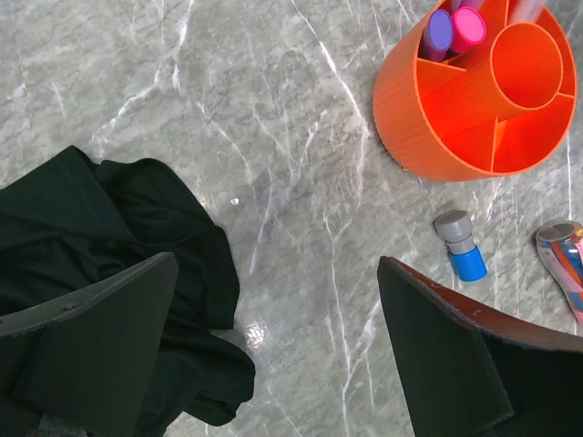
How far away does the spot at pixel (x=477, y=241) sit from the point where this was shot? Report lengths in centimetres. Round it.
38 centimeters.
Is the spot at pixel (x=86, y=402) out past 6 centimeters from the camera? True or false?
True.
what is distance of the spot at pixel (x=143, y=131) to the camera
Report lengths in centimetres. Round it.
30 centimeters.
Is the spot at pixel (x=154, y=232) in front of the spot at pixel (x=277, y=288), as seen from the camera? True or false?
True.
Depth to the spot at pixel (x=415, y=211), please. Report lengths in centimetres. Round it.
36 centimeters.
